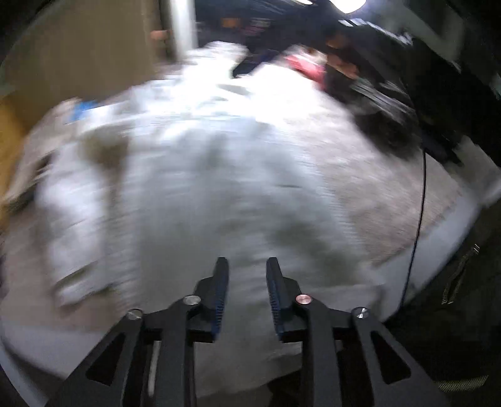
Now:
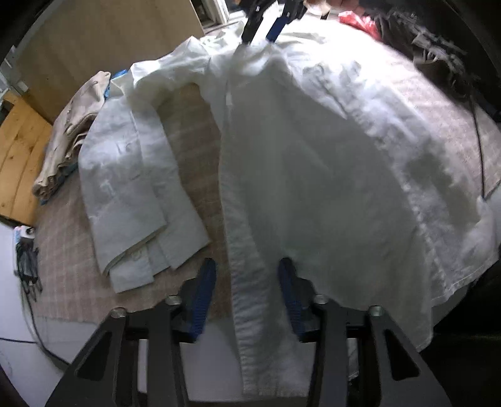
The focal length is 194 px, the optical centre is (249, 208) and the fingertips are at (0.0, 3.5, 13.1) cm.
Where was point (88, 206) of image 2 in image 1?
[44, 235]
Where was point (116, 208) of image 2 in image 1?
[64, 242]
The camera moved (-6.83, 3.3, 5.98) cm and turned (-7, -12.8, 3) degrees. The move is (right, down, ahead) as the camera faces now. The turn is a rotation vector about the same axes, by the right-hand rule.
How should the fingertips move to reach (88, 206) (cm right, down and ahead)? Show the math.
In image 1: (44, 235)
Lens distortion: too large to triangulate
Depth by eye ≈ 15.7 cm
Right of the camera ≈ -17.5 cm
Down from the camera ≈ -0.2 cm
Offset = (right, down, depth) − fingertips = (-17.5, -0.2, 15.7) − (0.0, 3.5, 13.1) = (-17.5, -3.7, 2.6) cm
Would closing now pinch that exact spot? no
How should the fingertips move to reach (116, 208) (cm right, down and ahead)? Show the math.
In image 1: (64, 242)
Lens distortion: too large to triangulate
Depth by eye ≈ 14.8 cm
Right of the camera ≈ -12.2 cm
Down from the camera ≈ 0.0 cm
Offset = (right, down, depth) − fingertips = (-12.2, 0.0, 14.8) − (0.0, 3.5, 13.1) = (-12.2, -3.5, 1.7) cm
Would closing now pinch that exact spot? no
